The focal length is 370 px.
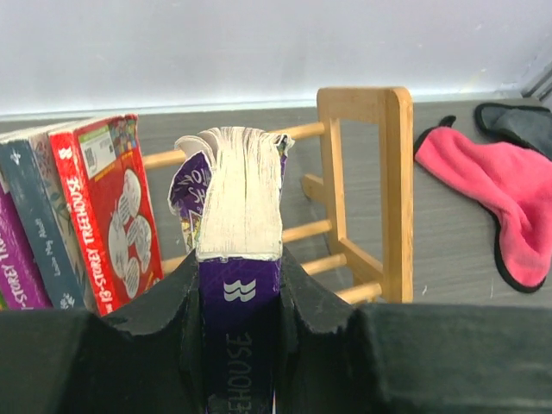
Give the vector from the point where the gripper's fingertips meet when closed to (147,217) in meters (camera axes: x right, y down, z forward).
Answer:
(-0.105, -0.009, 0.188)

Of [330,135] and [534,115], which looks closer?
[330,135]

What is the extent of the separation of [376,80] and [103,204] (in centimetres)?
50.0

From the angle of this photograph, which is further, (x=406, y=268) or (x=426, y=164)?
(x=426, y=164)

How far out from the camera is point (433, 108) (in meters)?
0.64

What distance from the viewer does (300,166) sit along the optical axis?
0.54 meters

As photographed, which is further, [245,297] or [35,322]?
[245,297]

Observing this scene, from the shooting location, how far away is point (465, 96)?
66.6cm

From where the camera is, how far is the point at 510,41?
0.60 m

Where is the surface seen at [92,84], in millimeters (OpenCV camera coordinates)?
(-262, -174, 511)

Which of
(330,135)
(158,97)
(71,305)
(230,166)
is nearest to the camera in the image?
(230,166)

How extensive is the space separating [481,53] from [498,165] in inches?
7.67

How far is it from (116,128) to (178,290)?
9.37 inches

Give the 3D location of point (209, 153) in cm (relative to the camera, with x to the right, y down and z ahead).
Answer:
(-2.6, -2.1, 14.4)

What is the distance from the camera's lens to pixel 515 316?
3.6cm

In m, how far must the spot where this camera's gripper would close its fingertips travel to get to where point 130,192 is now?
0.19

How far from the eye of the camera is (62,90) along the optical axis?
50.7cm

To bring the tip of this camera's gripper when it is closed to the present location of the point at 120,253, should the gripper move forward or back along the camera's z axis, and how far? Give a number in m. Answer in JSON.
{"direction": "forward", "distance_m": 0.124}

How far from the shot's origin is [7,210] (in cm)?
22.0

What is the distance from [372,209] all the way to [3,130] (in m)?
0.53

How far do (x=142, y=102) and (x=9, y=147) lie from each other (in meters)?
0.37

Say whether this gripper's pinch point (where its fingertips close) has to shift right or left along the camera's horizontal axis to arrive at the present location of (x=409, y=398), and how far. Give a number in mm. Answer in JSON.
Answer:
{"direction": "right", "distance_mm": 26}

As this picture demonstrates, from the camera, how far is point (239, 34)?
49.3 centimetres

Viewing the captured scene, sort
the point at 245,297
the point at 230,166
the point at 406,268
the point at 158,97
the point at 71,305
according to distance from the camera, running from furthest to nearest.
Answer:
the point at 158,97, the point at 406,268, the point at 71,305, the point at 230,166, the point at 245,297

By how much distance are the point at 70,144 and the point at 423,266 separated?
1.434 feet

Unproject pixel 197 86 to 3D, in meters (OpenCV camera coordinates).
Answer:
(-0.118, -0.180, 0.551)

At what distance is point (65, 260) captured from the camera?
24.0 cm
